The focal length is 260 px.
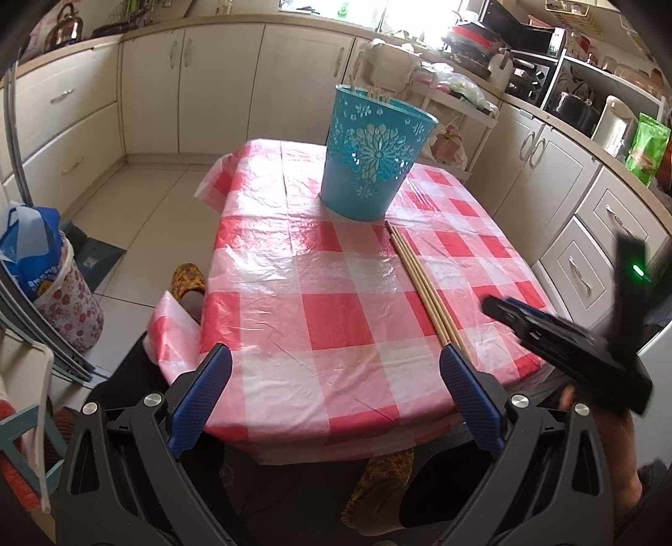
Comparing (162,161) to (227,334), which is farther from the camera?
(162,161)

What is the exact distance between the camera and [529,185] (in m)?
0.773

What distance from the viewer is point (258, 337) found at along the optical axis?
19.3 centimetres

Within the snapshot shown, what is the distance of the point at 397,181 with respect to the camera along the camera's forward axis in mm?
306

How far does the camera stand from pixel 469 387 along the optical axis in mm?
80

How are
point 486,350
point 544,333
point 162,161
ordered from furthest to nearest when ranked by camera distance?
1. point 162,161
2. point 486,350
3. point 544,333

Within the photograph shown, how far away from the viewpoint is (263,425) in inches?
5.79

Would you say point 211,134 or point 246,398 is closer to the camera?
point 246,398

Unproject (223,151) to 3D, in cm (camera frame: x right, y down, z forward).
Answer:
(-54.3, -59.5, 108.8)

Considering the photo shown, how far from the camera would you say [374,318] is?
0.237 meters

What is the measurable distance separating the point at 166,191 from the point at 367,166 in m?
1.056

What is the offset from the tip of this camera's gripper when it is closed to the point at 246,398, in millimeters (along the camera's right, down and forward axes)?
(-60, 52, 26)

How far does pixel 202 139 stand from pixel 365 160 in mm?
1132

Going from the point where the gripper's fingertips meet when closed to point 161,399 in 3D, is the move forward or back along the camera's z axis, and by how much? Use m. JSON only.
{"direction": "back", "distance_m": 0.067}

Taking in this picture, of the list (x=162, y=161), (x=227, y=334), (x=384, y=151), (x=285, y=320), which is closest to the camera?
(x=227, y=334)

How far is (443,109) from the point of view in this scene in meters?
0.761

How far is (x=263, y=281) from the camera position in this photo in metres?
0.233

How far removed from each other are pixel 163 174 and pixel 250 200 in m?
1.106

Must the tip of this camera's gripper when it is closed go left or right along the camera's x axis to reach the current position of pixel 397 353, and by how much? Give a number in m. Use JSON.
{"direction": "right", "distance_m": 0.055}

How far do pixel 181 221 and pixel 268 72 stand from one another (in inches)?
28.00

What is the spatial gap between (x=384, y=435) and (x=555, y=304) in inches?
32.64

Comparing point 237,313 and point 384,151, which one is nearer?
point 237,313

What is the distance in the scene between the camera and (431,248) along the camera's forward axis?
34.5 cm

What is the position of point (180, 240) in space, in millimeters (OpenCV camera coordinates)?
(-540, -113, 790)

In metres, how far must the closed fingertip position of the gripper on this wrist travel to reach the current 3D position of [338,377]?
0.072

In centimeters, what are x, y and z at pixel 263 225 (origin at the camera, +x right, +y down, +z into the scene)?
(-8.1, -5.5, 28.7)

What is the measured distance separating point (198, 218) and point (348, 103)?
0.834 metres
